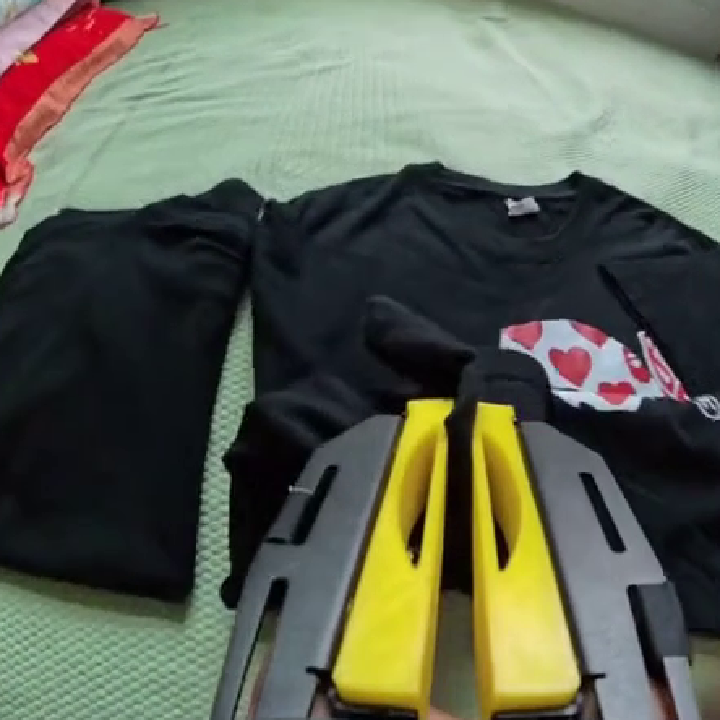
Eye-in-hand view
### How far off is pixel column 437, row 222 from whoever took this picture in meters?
0.436 m

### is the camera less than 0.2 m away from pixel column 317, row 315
No

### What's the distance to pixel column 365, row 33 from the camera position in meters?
0.780 m

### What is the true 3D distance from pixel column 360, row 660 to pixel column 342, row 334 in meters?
0.306 m

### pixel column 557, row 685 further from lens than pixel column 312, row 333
No

